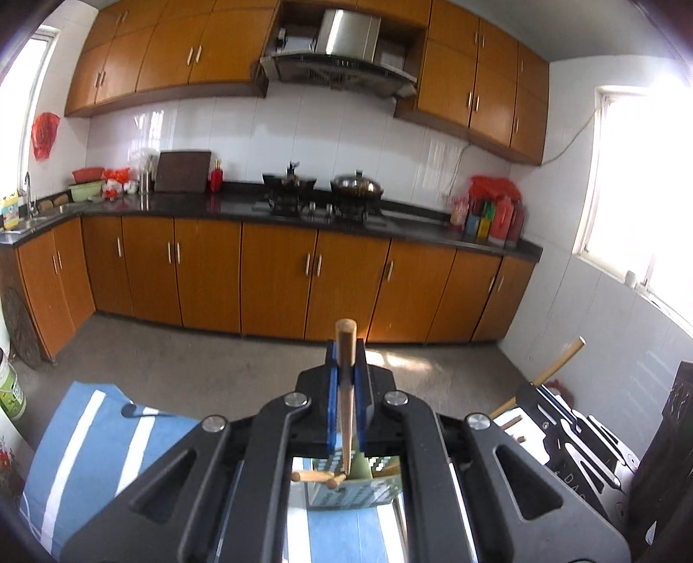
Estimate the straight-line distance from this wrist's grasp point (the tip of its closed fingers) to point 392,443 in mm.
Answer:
67

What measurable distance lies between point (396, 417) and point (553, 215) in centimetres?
204.3

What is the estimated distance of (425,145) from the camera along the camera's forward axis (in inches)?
66.75

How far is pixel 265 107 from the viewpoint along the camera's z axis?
1.44 metres

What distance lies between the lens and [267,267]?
1.33 meters

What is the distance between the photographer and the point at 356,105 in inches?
59.92

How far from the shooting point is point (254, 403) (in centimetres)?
112.0

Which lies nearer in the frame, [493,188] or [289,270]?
[289,270]

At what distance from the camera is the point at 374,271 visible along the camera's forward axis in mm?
1428

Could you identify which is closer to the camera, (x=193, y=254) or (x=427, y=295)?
(x=193, y=254)

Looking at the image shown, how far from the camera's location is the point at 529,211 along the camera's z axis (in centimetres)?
165.0

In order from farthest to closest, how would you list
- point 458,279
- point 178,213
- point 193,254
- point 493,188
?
point 493,188
point 458,279
point 193,254
point 178,213

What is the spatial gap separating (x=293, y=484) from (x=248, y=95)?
194.4 centimetres

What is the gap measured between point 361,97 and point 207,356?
191.1 cm

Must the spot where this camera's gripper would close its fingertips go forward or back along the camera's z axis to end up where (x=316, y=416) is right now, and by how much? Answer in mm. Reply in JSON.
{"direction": "back", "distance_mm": 55}

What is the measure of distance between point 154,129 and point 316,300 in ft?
5.74

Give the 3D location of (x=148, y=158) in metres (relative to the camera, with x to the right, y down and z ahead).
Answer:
(-1.410, -0.890, 1.365)

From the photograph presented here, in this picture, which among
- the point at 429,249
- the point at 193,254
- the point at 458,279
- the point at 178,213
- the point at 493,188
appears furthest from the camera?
the point at 493,188

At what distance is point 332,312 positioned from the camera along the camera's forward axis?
1508 millimetres

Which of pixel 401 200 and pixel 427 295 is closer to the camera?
pixel 427 295

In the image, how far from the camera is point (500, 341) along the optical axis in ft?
6.17

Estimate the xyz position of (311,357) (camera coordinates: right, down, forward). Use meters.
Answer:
(-0.199, 0.435, 1.502)

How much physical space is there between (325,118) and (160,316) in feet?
5.44

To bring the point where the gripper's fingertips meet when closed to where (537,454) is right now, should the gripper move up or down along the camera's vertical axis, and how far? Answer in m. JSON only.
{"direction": "down", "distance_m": 0.339}

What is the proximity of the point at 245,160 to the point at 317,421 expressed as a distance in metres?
1.85

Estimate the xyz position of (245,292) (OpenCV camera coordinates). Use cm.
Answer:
(-53.9, 5.0, 137.1)

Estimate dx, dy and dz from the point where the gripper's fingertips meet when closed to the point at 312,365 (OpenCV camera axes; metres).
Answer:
(-0.184, 0.435, 1.323)
